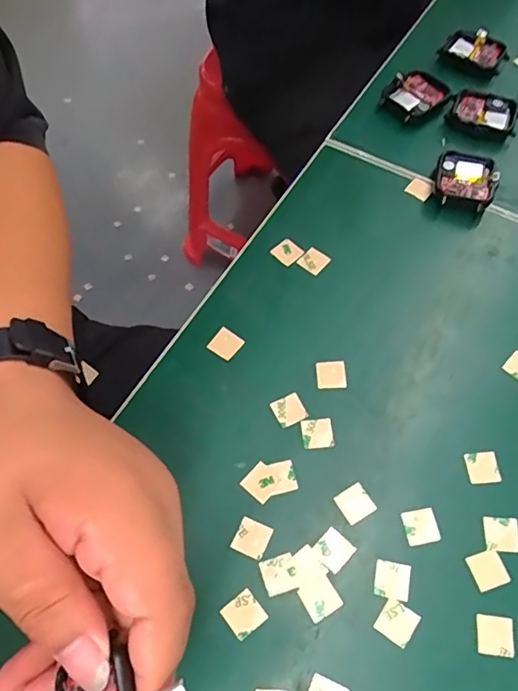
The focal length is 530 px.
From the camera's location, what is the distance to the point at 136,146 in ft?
4.736

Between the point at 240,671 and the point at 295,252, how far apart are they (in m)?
0.225

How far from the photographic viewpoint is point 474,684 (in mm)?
211

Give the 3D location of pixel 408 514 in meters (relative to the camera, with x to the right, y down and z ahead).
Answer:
(0.071, 0.080, 0.244)

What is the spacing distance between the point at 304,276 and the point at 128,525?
19.0cm

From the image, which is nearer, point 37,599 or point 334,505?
point 37,599

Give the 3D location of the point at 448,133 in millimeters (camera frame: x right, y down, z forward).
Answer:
(134, -148, 378)

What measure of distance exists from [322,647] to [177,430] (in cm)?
12.0

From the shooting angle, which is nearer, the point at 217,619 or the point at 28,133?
the point at 217,619

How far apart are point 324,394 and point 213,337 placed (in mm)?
70

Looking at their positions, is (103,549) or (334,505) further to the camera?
(334,505)

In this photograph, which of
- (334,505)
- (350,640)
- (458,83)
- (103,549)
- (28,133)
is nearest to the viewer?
(103,549)

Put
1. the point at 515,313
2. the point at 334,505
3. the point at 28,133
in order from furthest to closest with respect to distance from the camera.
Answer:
the point at 28,133
the point at 515,313
the point at 334,505

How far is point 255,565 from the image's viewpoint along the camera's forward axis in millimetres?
235

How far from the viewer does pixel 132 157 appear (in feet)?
4.723

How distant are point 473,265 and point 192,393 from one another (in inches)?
7.42

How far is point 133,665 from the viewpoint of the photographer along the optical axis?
0.168 metres

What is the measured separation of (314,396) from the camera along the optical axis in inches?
10.91

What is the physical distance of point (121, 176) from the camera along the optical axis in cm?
142.2

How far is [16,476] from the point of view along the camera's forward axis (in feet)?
0.568

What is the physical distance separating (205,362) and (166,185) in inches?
44.71

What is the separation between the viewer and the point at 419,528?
0.242m

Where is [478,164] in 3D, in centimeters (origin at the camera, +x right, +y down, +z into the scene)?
(14.1, -11.6, 34.4)
